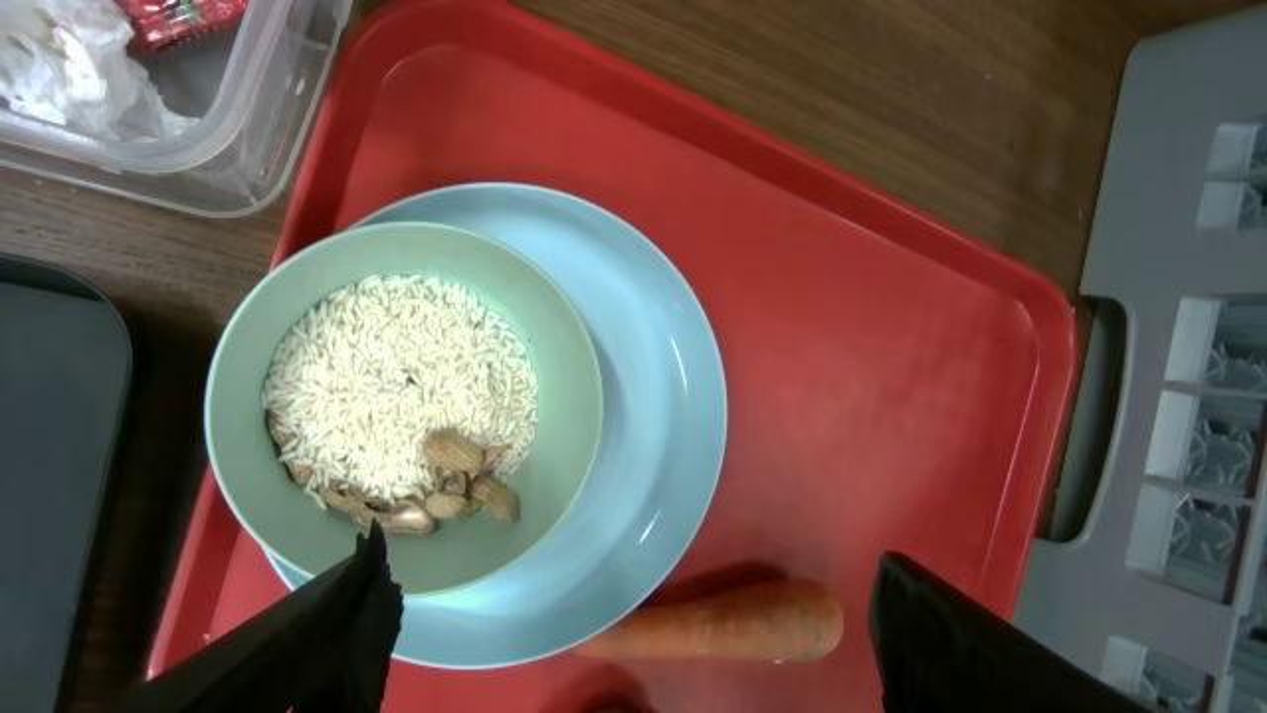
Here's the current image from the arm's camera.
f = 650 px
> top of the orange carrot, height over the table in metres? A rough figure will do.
0.04 meters
